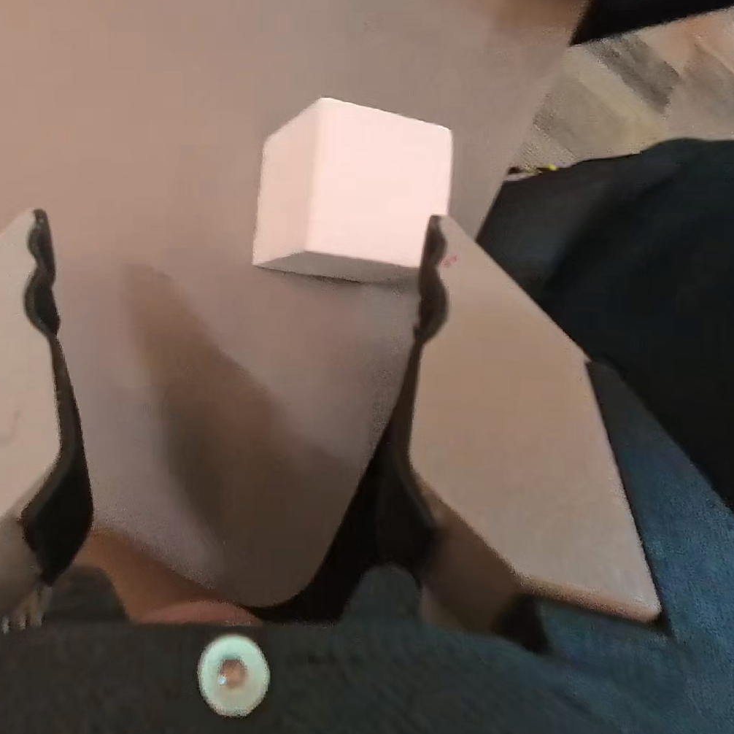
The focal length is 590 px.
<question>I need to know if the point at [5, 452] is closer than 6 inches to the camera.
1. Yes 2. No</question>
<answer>1</answer>
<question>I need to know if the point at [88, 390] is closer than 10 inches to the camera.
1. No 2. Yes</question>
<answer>2</answer>
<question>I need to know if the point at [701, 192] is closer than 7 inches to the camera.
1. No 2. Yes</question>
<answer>1</answer>
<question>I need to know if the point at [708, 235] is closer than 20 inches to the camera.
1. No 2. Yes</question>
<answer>2</answer>
